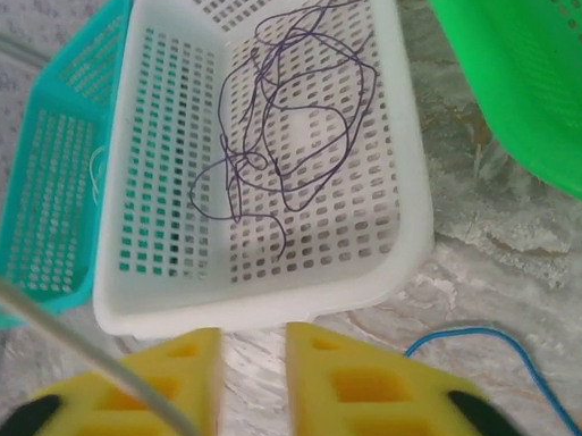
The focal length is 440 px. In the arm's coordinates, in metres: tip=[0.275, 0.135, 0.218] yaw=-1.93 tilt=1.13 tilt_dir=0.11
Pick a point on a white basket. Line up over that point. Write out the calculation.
White basket: at (177, 273)
Spot straight below the gripper: (531, 378)
Offset right in the image ≈ -0.229 m
Offset up in the image ≈ 0.093 m
Image right, in the arm's axes = (cos(yaw), sin(yaw)) = (cos(-1.93), sin(-1.93)) = (-0.352, -0.936)
Image up, in the arm's axes = (-sin(yaw), cos(yaw)) = (0.936, -0.352)
Move = offset right × image right + offset up × image up = -0.229 × (-0.352, -0.936) + 0.093 × (0.936, -0.352) = (0.168, 0.182) m
Goal = tip + move = (0.275, 0.135) + (0.168, 0.182) = (0.443, 0.317) m
Length of the move = √(0.168² + 0.182²) = 0.248 m
Lined up already (within 0.02 m)? 0.248 ≥ 0.02, so no
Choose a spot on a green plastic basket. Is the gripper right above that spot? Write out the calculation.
Green plastic basket: at (523, 6)
Spot straight below the gripper: (531, 378)
Offset right in the image ≈ 0.060 m
Offset up in the image ≈ 0.201 m
Image right, in the arm's axes = (cos(yaw), sin(yaw)) = (cos(-1.93), sin(-1.93)) = (-0.352, -0.936)
Image up, in the arm's axes = (-sin(yaw), cos(yaw)) = (0.936, -0.352)
Move = offset right × image right + offset up × image up = 0.060 × (-0.352, -0.936) + 0.201 × (0.936, -0.352) = (0.167, -0.127) m
Goal = tip + move = (0.275, 0.135) + (0.167, -0.127) = (0.442, 0.008) m
Length of the move = √(0.167² + (-0.127)²) = 0.210 m
Lined up (within 0.02 m)? 0.210 ≥ 0.02, so no
